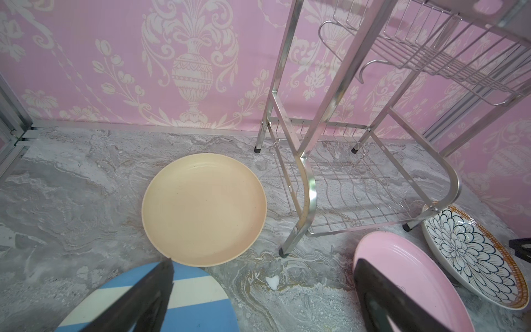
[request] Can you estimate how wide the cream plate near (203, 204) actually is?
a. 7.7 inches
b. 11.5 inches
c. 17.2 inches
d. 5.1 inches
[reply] a. 7.7 inches
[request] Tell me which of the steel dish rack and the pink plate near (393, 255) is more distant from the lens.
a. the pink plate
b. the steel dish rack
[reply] b. the steel dish rack
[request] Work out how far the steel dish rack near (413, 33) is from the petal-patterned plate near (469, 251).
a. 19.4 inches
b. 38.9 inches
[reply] a. 19.4 inches
